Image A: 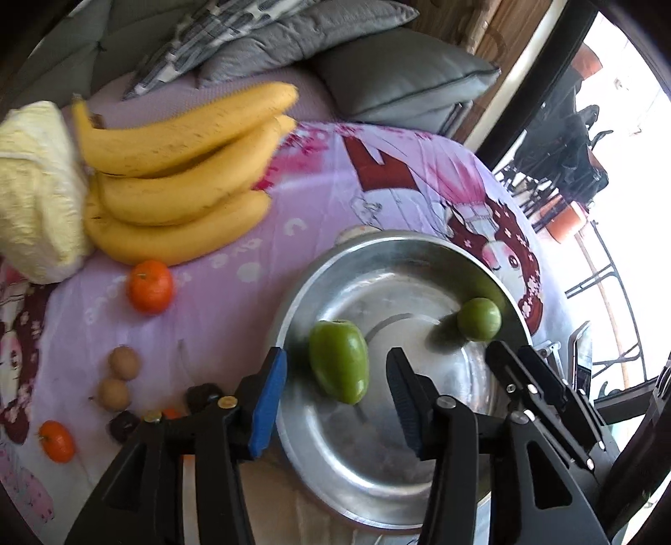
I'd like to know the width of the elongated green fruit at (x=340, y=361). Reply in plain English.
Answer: The width of the elongated green fruit at (x=340, y=361) is 36 mm.
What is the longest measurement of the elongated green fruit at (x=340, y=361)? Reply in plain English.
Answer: The longest side of the elongated green fruit at (x=340, y=361) is approximately 52 mm.
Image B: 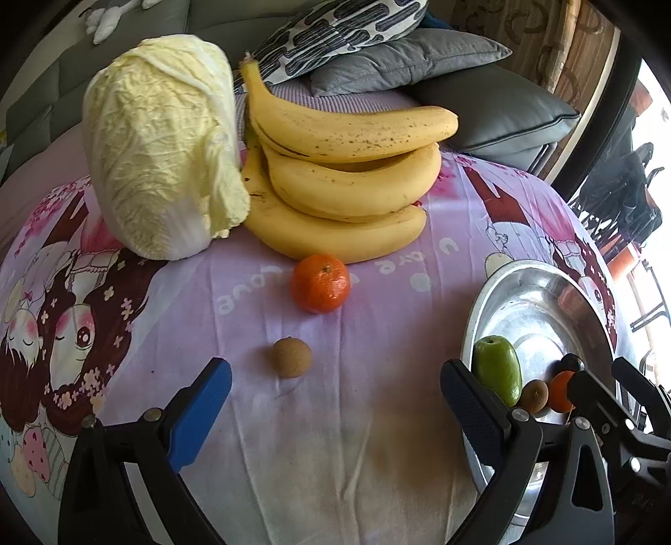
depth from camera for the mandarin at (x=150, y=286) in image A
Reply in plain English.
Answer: The mandarin at (x=150, y=286) in image A lies at roughly 145 mm from the camera.
